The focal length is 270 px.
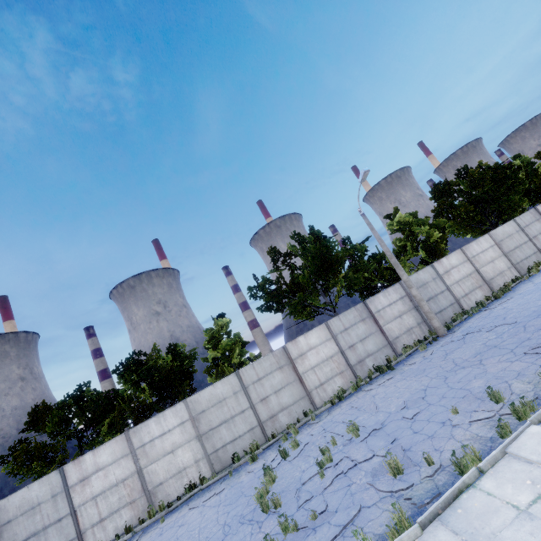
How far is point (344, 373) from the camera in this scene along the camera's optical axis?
15.2 meters

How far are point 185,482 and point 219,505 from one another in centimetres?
386

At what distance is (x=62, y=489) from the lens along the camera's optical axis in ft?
39.3

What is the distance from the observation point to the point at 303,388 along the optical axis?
14641 mm

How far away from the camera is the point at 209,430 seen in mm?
13391

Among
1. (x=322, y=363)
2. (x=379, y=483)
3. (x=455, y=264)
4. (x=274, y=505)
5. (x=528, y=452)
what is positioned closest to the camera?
(x=528, y=452)

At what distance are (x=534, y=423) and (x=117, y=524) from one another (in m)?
15.8

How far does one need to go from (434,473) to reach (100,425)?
17274 millimetres

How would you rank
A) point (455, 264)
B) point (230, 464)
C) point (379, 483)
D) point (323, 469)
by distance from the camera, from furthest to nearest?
point (455, 264) → point (230, 464) → point (323, 469) → point (379, 483)

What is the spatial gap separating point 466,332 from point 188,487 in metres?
15.4

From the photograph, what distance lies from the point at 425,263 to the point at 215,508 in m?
19.8

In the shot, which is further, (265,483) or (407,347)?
(407,347)

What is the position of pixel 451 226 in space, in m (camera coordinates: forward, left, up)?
(25.12, -16.84, 4.04)

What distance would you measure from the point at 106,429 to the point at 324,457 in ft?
45.1

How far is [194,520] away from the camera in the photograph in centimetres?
968

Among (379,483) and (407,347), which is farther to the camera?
(407,347)

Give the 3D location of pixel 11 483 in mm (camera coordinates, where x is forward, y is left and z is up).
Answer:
(64688, 61958, -50840)

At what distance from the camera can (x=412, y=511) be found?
5.37 meters

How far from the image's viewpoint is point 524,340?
388 inches

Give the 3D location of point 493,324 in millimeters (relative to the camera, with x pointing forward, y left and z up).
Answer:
(12961, -10673, -2572)

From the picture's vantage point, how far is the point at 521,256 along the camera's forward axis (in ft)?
64.2

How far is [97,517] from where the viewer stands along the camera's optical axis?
38.8 ft

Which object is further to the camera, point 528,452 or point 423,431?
point 423,431
